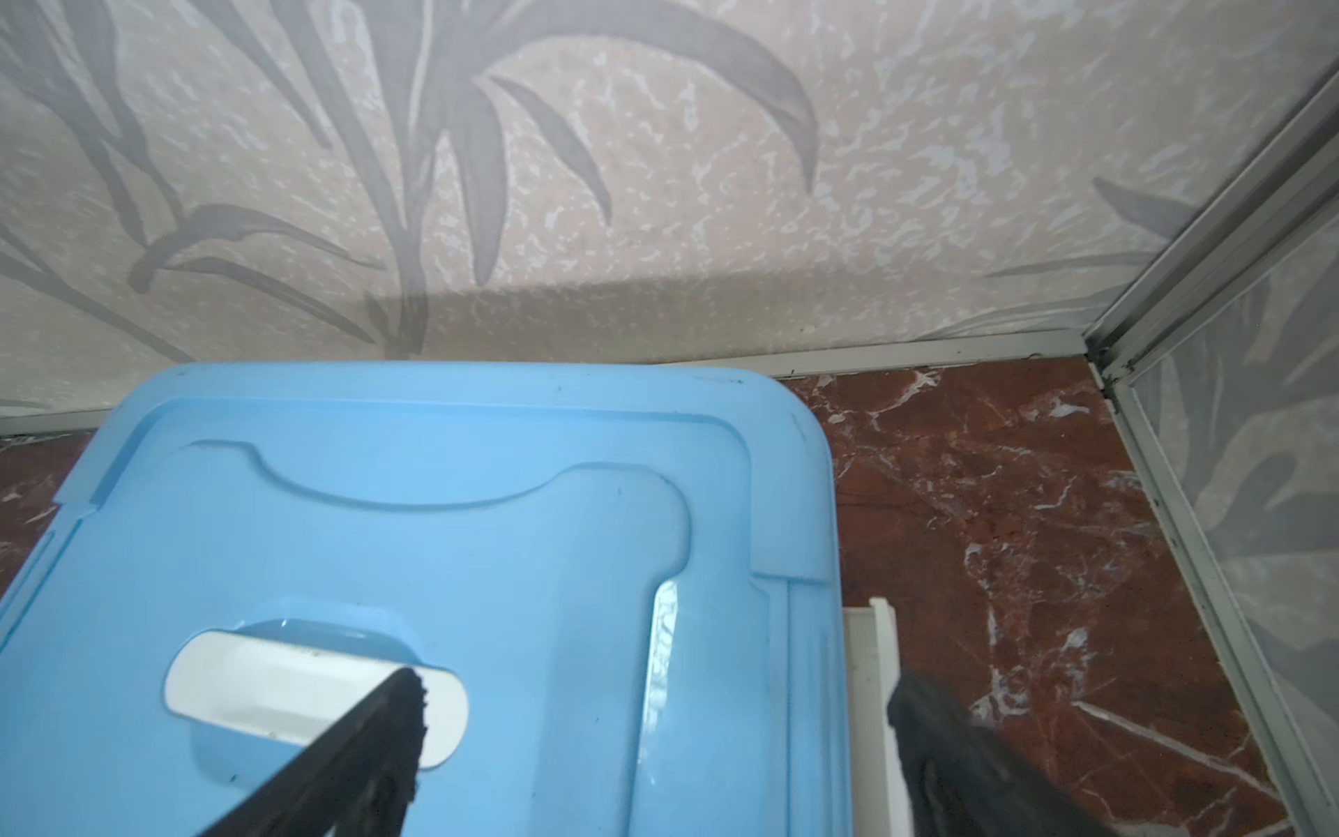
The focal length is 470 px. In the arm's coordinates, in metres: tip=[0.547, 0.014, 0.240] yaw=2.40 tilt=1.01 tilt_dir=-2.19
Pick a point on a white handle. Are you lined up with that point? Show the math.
White handle: at (290, 689)
Going straight down, the gripper lands at: (680, 697)
Offset right in the image ≈ -0.127 m
Offset up in the image ≈ 0.004 m
Image right, in the arm's axes = (cos(yaw), sin(yaw)) = (cos(2.40), sin(2.40)) = (-0.737, 0.675)
Image up, in the arm's axes = (-sin(yaw), cos(yaw)) = (-0.675, -0.737)
Move = offset right × image right + offset up × image up = -0.127 × (-0.737, 0.675) + 0.004 × (-0.675, -0.737) = (0.091, -0.089) m
Goal = tip + move = (0.547, 0.014) + (0.091, -0.089) = (0.638, -0.075) m
Length of the move = √(0.091² + (-0.089)²) = 0.127 m
Lined up (within 0.02 m)? 0.127 ≥ 0.02, so no
